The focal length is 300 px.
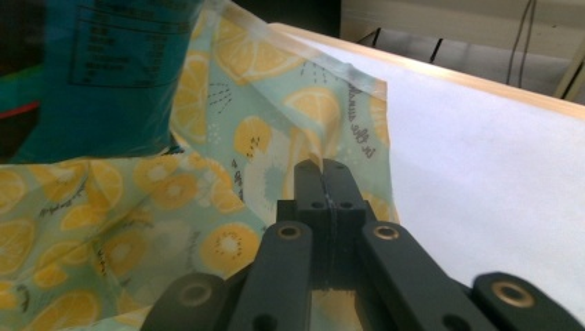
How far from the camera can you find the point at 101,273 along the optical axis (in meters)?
0.190

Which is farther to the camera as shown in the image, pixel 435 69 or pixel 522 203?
pixel 435 69

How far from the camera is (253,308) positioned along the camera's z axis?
51mm

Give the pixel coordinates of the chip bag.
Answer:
[104,68]

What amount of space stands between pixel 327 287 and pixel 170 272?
14.1cm

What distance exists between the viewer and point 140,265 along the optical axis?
0.634 feet

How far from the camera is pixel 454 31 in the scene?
4.229 ft

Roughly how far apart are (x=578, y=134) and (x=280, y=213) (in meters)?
0.320

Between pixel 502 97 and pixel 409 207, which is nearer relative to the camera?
pixel 409 207

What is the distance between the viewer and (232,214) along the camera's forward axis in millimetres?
208

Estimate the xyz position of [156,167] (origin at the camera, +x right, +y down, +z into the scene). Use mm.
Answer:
(-103, 1, 228)

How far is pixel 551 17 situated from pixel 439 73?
104.9cm

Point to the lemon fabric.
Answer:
(228, 138)

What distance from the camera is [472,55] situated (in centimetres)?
162.5

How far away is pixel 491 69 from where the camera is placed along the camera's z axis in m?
1.499

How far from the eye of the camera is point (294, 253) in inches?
2.56

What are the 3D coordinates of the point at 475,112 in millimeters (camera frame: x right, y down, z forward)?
(193, -57, 312)

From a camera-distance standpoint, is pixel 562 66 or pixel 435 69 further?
pixel 562 66

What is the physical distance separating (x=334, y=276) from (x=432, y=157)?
0.229 metres
